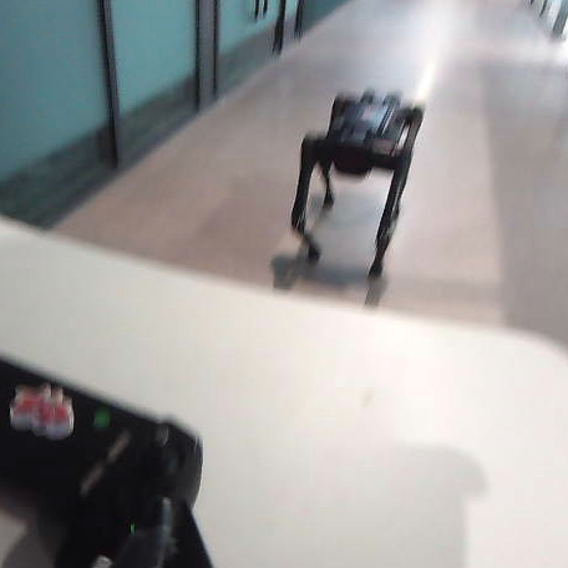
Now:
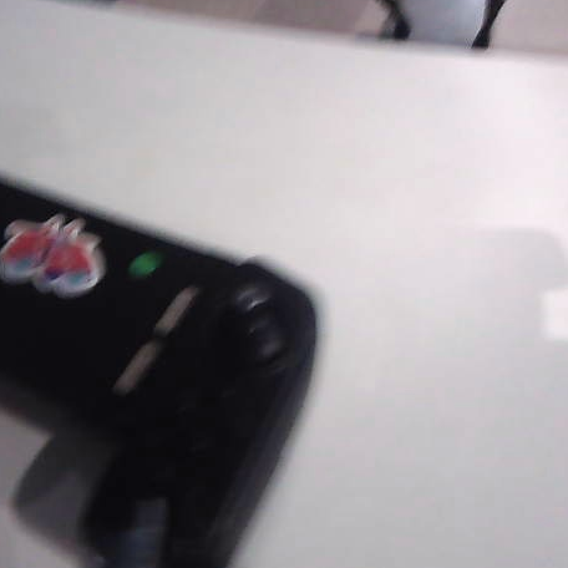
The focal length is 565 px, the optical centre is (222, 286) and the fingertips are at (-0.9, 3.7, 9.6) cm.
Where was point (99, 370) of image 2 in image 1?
[67, 478]
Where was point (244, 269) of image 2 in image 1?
[162, 425]
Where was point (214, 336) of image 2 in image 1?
[140, 460]
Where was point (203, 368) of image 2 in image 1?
[132, 477]
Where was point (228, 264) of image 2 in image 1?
[153, 423]
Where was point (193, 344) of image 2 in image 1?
[128, 464]
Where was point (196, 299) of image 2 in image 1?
[130, 440]
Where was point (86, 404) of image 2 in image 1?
[61, 498]
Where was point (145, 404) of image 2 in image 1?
[96, 498]
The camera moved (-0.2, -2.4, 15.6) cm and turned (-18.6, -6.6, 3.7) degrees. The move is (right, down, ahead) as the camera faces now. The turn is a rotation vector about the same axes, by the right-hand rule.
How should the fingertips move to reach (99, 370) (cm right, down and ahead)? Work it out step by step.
In image 1: (67, 478)
Lens distortion: small
Corrected for the turn = (67, 478) rotated by (18.6, 6.6, -3.7) degrees = (148, 292)
Parallax in y = 292 - 370 = -78 px
Pixels from centre = 292 - 286 = 6 px
Depth = (focal length × move down - pixels from centre × move ahead) / parallax = (565 × (-2.4) - 6 × 15.6) / (-78) = (-1356 - 93.6) / (-78) = -1449.6 / (-78) = 18.6 cm
Right of the camera = (x - centre x) × depth / focal length = (99 - 222) × 18.6 / 565 = -4.0 cm
Down from the camera = (y - centre y) × depth / focal length = (370 - 286) × 18.6 / 565 = 2.8 cm
From the fingertips = (right, down, depth) - fingertips = (-4.0, 2.8, 18.6) - (-0.9, 3.7, 9.6) = (-3.1, -0.9, 9.0) cm
Between the fingers? no
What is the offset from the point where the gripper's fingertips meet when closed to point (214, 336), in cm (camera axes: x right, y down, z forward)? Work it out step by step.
In image 1: (140, 460)
Lens distortion: small
Corrected for the turn = (140, 460) rotated by (18.6, 6.6, -3.7) degrees = (213, 273)
Parallax in y = 273 - 336 = -63 px
Pixels from centre = 273 - 286 = -13 px
Depth = (focal length × move down - pixels from centre × move ahead) / parallax = (565 × (-2.4) - (-13) × 15.6) / (-63) = (-1356 - (-202.8)) / (-63) = -1153.2 / (-63) = 18.3 cm
Right of the camera = (x - centre x) × depth / focal length = (214 - 222) × 18.3 / 565 = -0.3 cm
Down from the camera = (y - centre y) × depth / focal length = (336 - 286) × 18.3 / 565 = 1.6 cm
From the fingertips = (right, down, depth) - fingertips = (-0.3, 1.6, 18.3) - (-0.9, 3.7, 9.6) = (0.6, -2.1, 8.7) cm
Between the fingers? no
